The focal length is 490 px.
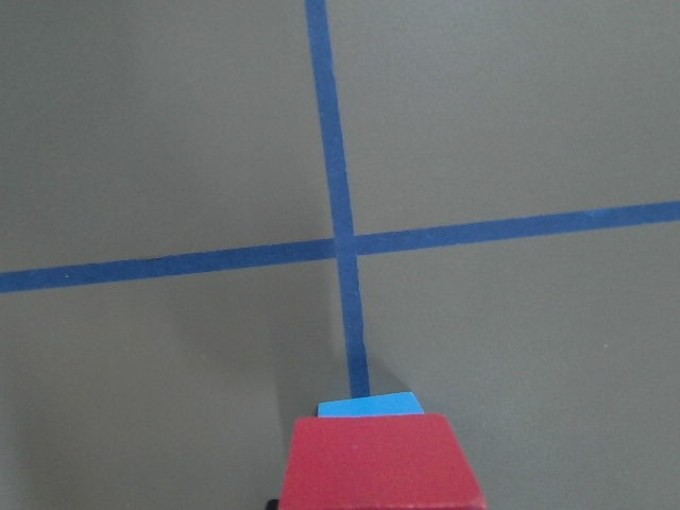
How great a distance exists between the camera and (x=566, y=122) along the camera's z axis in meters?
0.247

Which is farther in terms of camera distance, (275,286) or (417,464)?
(275,286)

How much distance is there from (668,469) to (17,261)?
35.1cm

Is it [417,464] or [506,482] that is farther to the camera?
[506,482]

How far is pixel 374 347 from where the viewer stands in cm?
25.0

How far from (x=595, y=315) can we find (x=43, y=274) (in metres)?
0.279

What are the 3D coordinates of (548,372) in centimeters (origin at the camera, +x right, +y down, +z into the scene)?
(10.8, 5.9, 25.4)

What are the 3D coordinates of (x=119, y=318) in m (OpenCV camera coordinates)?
(-0.110, 0.030, 0.245)

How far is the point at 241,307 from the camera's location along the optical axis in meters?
0.247

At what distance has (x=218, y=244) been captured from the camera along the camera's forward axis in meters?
0.245

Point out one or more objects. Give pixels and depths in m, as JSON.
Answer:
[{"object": "red rectangular block", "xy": [378, 463], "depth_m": 0.140}, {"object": "brown tabletop", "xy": [158, 128], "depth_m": 0.240}, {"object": "light blue block", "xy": [369, 405], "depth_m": 0.243}]

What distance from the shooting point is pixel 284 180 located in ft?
0.800

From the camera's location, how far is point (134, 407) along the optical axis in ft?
0.814

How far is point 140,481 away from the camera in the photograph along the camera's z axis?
0.822 ft

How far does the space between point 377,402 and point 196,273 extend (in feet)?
0.363

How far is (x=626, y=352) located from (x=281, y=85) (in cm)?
22.2

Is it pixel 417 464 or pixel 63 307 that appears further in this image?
pixel 63 307

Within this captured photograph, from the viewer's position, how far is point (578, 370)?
255 millimetres
